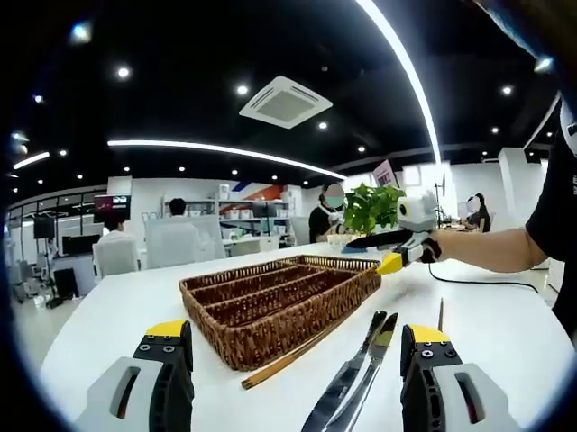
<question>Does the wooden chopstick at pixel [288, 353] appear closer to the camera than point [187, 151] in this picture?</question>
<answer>yes</answer>
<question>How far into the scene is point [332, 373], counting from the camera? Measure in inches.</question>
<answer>5.5 inches</answer>
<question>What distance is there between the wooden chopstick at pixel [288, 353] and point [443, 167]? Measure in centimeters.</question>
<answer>519.1 centimeters</answer>
